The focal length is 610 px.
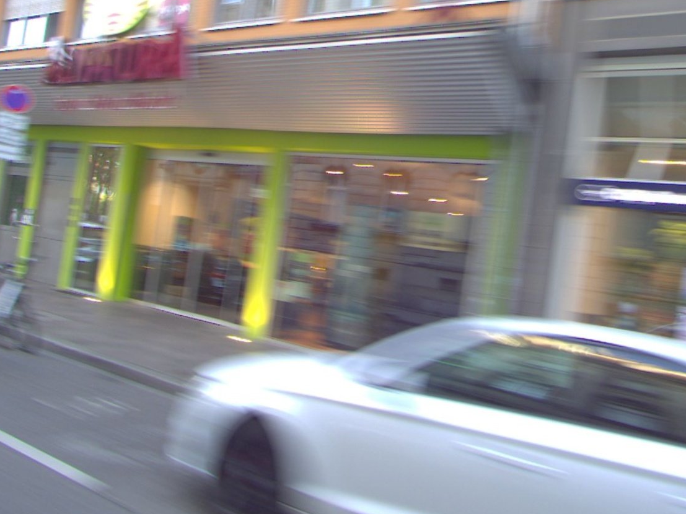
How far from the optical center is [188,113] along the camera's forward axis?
33.3 ft

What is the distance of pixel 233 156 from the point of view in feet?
35.5

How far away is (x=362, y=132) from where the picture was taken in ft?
28.4

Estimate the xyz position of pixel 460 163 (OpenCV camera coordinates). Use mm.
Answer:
(1563, -1183, 7992)

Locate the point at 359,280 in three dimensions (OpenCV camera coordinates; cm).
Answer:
(25, 34, 884)

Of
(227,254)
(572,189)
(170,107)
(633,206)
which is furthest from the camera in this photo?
(227,254)

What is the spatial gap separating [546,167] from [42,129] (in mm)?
11189

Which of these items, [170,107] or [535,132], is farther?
[170,107]

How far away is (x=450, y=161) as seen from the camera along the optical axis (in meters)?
8.07

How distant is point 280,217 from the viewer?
382 inches

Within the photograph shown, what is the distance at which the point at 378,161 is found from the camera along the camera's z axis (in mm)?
8744

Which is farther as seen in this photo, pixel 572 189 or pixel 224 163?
pixel 224 163

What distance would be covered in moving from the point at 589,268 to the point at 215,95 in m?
5.93

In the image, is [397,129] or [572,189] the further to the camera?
[397,129]

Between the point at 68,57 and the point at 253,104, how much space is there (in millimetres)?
3338

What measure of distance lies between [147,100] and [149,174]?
13.7ft

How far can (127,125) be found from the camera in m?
11.7

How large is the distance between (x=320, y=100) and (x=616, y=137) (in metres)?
3.93

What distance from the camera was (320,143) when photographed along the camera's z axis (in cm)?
931

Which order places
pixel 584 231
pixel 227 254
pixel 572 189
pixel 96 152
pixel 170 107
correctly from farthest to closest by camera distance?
pixel 227 254 → pixel 96 152 → pixel 170 107 → pixel 584 231 → pixel 572 189

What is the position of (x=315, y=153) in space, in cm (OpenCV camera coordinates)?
(-41, -153, 939)

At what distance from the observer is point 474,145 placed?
7.87 metres

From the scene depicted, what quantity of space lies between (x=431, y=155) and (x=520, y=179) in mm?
1378
